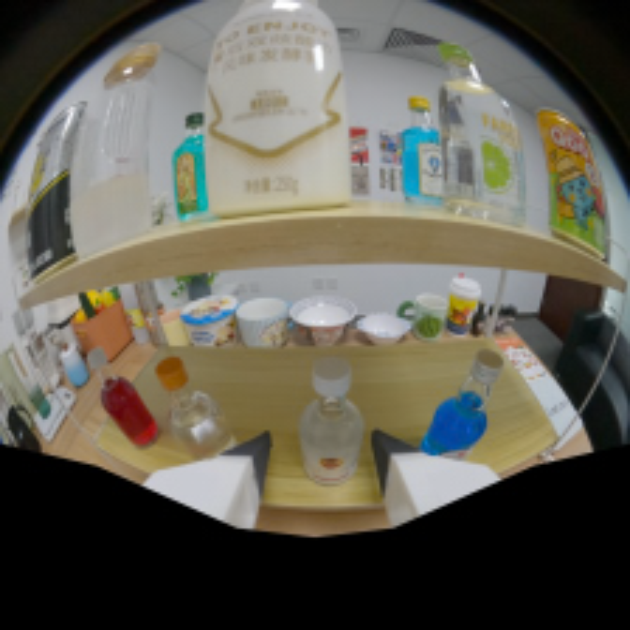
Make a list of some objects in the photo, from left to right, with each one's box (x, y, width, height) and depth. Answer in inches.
red liquid bottle: [87, 349, 73, 98]; 5.4 in
clear bottle with orange cap: [155, 357, 81, 101]; 5.0 in
yellow paper cup: [160, 309, 31, 37]; 21.1 in
blue liquid bottle: [172, 112, 39, 110]; 5.6 in
white cup: [236, 298, 54, 51]; 20.1 in
white bowl: [290, 295, 67, 51]; 23.2 in
clear bottle with white cap: [301, 357, 65, 127]; 4.6 in
white bowl: [357, 312, 54, 34]; 23.2 in
white cup: [397, 292, 50, 48]; 20.6 in
blue liquid bottle: [402, 96, 40, 109]; 5.1 in
blue liquid bottle: [419, 349, 84, 109]; 4.7 in
white yogurt bottle: [447, 273, 34, 62]; 20.0 in

